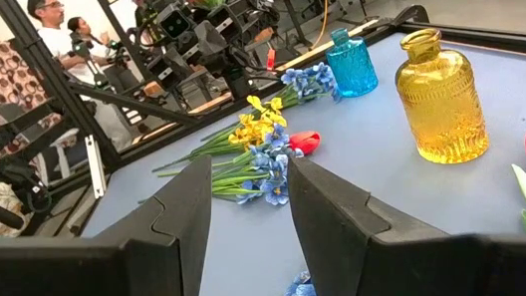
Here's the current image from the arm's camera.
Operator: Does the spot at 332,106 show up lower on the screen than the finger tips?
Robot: No.
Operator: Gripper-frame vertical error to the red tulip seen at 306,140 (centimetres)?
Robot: Down 13 centimetres.
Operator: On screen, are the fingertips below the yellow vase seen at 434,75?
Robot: Yes.
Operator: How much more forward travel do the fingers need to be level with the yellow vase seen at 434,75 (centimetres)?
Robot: Approx. 19 centimetres.
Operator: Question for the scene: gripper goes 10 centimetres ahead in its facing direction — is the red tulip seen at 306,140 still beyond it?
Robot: Yes.
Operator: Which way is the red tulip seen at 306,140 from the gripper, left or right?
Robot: Right.
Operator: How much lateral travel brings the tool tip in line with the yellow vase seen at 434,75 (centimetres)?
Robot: Right 18 centimetres.
